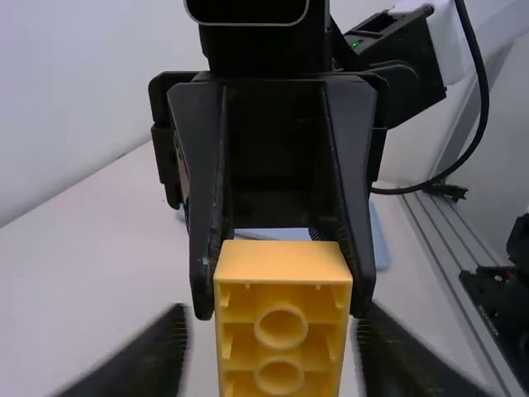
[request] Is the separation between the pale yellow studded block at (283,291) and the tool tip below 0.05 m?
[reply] Yes.
